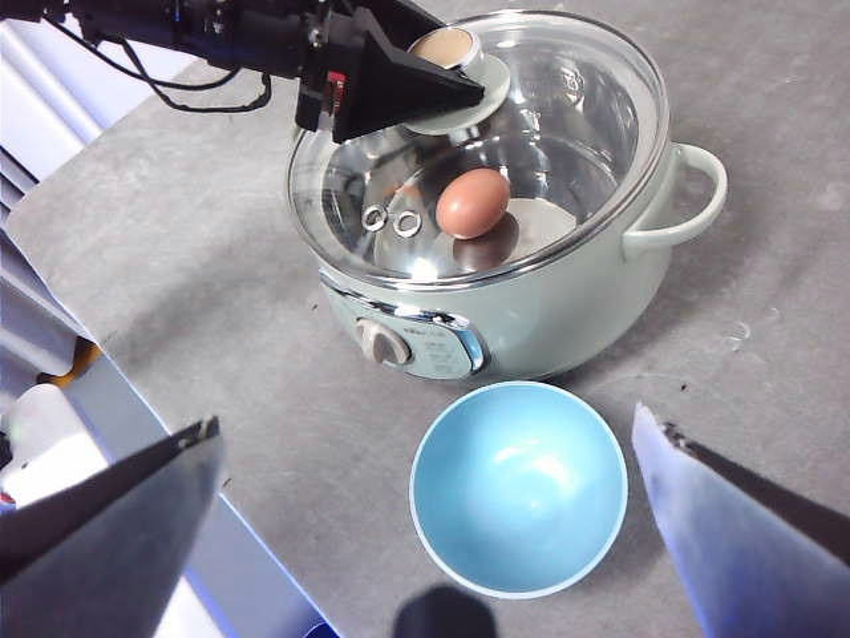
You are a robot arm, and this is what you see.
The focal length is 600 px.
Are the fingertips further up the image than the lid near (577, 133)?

No

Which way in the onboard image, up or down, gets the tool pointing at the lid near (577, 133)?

Up

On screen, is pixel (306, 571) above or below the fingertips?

Below

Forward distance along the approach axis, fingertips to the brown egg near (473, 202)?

Approx. 11.7 in

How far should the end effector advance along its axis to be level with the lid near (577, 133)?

Approx. 12.8 in

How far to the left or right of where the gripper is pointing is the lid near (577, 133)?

3.9 in to the right

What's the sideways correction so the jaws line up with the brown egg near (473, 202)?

1.1 in to the right

